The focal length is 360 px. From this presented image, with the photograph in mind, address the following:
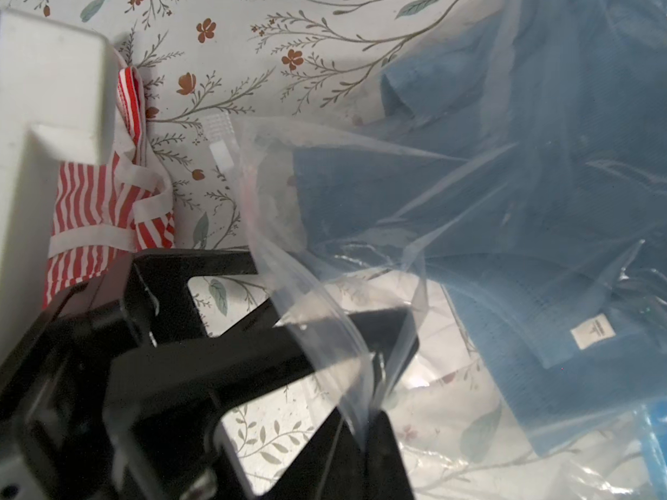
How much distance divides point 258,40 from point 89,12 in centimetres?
15.6

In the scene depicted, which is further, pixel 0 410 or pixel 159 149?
pixel 159 149

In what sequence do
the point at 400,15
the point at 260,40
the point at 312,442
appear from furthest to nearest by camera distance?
1. the point at 260,40
2. the point at 400,15
3. the point at 312,442

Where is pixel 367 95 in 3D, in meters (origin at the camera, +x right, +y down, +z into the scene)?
(0.023, -0.093, 0.228)

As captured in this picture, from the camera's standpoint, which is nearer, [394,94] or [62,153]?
[62,153]

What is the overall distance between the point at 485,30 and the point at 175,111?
0.715 ft

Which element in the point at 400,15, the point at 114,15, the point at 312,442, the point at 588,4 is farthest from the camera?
the point at 114,15

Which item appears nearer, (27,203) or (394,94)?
(27,203)

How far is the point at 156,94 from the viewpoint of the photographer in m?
0.28

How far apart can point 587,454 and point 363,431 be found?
0.517ft

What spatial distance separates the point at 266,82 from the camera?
0.25 meters

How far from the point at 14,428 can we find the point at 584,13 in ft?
0.91

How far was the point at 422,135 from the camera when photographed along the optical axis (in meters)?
0.21

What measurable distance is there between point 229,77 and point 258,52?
2.6cm

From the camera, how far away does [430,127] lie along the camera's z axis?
212mm

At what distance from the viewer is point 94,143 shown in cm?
9.3

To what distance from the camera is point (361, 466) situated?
0.08 m

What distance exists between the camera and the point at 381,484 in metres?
0.07

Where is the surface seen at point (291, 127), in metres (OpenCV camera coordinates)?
(-0.027, -0.076, 0.240)

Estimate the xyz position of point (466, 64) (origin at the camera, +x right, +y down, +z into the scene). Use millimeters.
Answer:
(82, -106, 210)

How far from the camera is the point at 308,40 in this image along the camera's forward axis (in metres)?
0.24

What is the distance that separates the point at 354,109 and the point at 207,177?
0.357 ft

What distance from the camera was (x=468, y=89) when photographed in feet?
0.68
